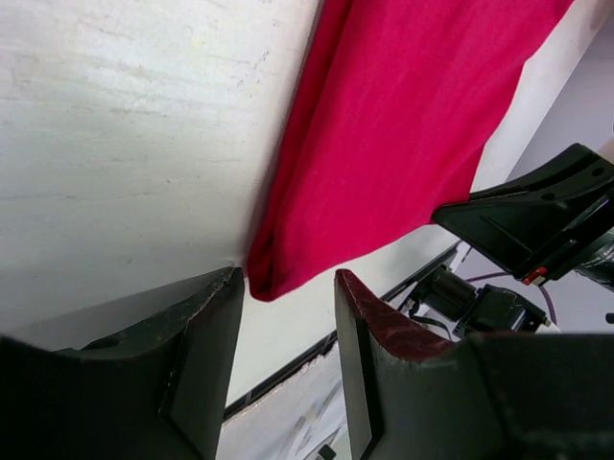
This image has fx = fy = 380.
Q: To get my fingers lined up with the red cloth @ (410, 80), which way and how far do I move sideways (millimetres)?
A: Right 50 millimetres.
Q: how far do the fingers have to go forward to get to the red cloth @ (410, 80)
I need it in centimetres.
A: 6 centimetres.
